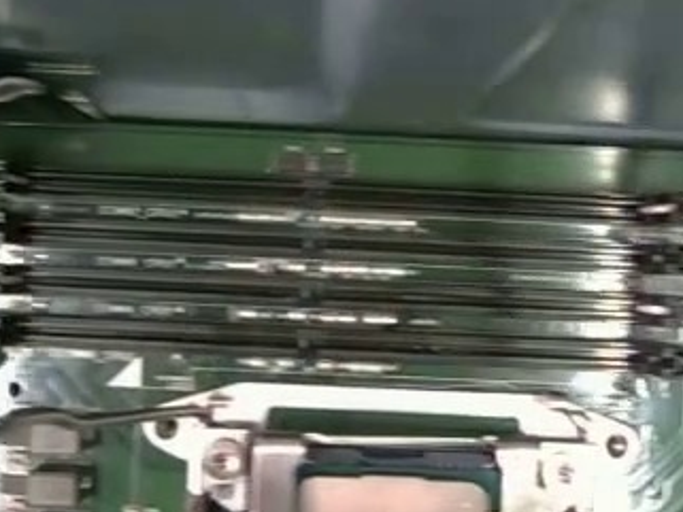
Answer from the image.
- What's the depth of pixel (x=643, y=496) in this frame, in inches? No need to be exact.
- It's roughly 7 in from the lens.
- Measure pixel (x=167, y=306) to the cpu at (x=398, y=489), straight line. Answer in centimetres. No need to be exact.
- Close to 6 cm.
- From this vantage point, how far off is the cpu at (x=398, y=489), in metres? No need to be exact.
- Estimated at 0.17 m.
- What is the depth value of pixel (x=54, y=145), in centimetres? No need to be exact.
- The depth is 17 cm.
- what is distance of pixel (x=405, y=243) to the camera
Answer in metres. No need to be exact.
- Approximately 0.18 m.
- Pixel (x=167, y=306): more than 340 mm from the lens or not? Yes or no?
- No
